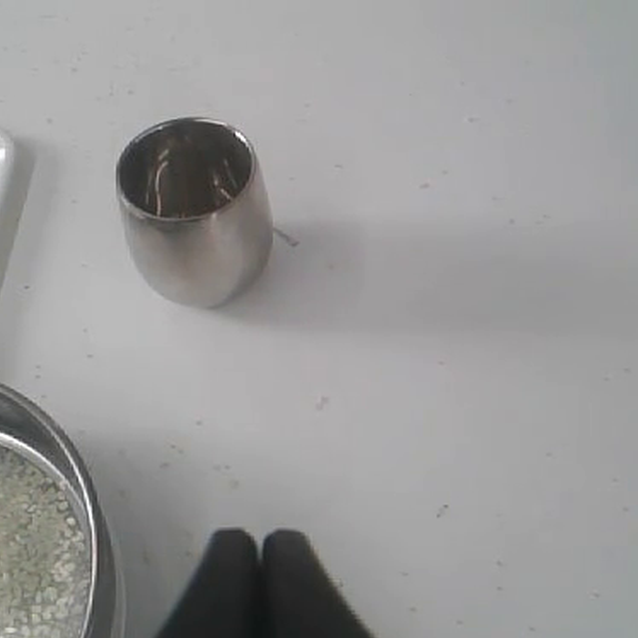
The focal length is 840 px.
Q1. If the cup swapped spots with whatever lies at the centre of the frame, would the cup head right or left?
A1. right

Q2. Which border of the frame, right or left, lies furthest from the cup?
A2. right

